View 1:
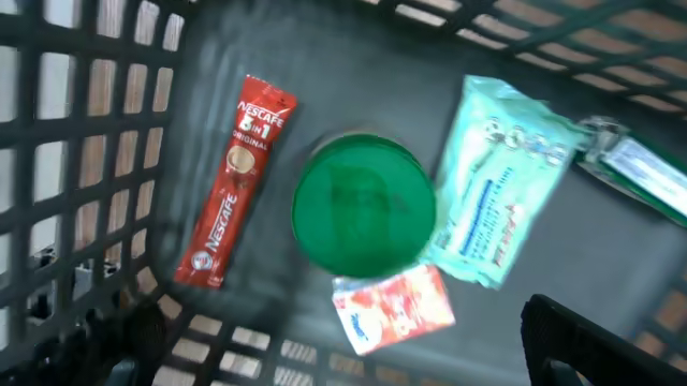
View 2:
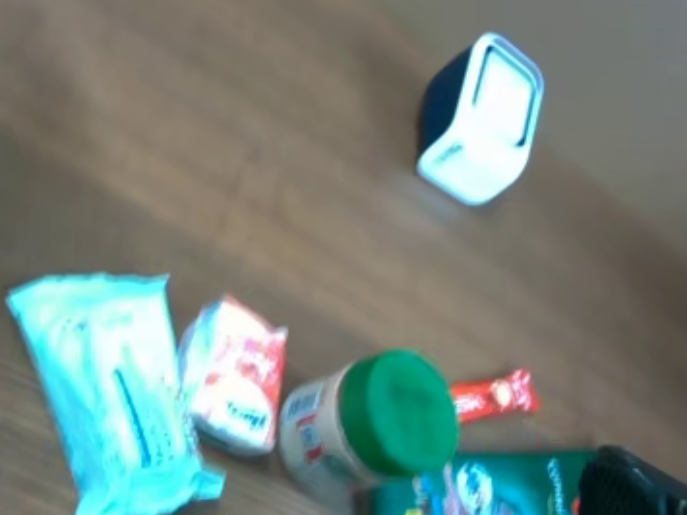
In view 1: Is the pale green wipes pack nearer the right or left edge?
right
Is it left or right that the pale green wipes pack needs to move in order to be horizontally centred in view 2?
right
